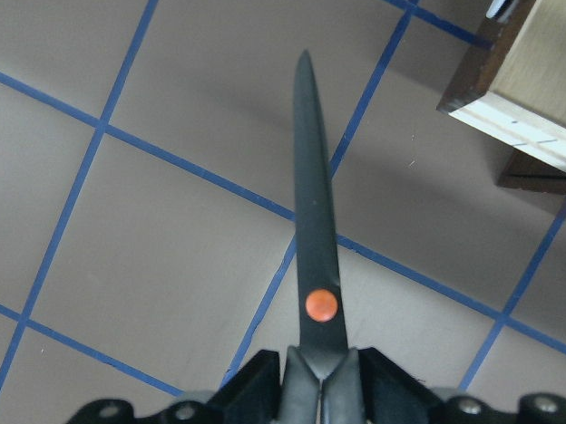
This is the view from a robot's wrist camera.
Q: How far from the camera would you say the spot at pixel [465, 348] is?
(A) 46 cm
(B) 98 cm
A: A
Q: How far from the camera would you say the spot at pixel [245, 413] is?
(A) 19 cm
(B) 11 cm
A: B
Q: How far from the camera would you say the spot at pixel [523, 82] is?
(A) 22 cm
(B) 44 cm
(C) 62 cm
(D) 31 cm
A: D
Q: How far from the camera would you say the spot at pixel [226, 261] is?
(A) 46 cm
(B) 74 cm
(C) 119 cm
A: A
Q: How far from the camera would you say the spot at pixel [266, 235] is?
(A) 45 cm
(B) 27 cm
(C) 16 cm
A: A
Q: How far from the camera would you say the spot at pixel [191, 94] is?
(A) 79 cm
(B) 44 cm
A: B
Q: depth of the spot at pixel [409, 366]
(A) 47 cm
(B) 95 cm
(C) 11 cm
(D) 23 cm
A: A
